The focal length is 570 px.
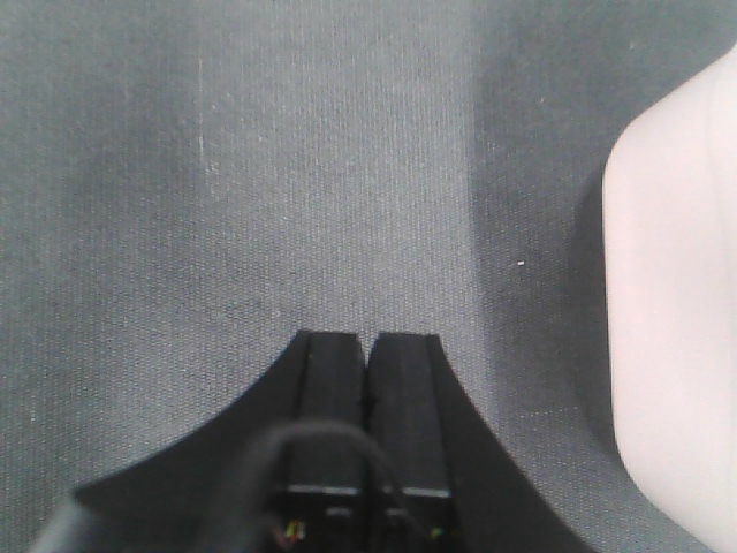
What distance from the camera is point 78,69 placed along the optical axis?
26.3cm

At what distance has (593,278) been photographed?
0.28 meters

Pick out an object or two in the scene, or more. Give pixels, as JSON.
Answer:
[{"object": "white bin", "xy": [679, 324]}]

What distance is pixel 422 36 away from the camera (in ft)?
0.93

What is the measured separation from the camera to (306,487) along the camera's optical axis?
0.07 meters

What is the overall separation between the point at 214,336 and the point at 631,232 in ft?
0.59

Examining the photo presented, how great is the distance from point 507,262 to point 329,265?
0.281 ft

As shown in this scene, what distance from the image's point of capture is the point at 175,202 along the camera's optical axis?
259mm

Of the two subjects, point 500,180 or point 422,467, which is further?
point 500,180

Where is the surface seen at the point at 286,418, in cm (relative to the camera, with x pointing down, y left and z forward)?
(2.3, 0.9, 8.0)

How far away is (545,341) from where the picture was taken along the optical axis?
10.60 inches

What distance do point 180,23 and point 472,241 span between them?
0.571 ft

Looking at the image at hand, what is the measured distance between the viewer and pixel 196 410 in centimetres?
24.6

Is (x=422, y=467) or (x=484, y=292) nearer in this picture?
(x=422, y=467)

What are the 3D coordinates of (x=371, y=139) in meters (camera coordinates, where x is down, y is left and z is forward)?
(-0.054, -0.009, 0.272)

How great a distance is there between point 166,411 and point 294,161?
0.12 metres

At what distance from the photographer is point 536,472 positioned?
10.18 inches
